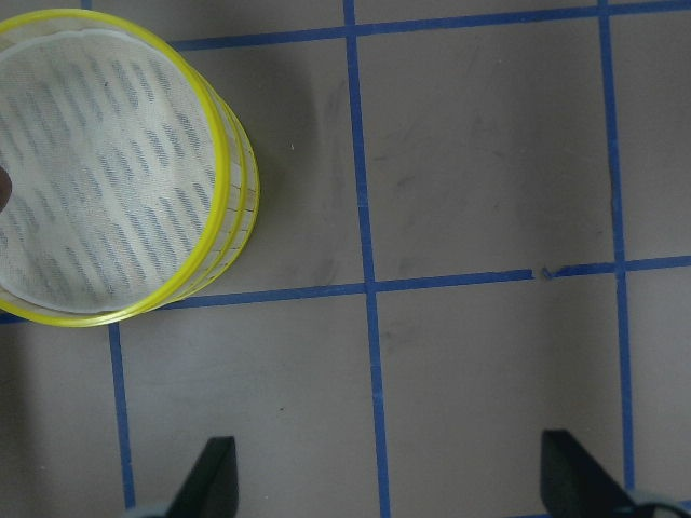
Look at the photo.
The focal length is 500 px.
<question>Please tell me the depth of point [14, 305] as seen from the camera. I need it in millimetres.</question>
<answer>346 mm</answer>
<question>Can you tell how far point [531, 397] is from the camera? I need it in millimetres.</question>
<answer>476 mm</answer>
<question>Let me know the depth of point [514, 175]. I need it in millimetres.</question>
<answer>466 mm</answer>
<question>Please report the distance between the lens and point [574, 145]. I need it in millimetres.</question>
<answer>465 mm</answer>
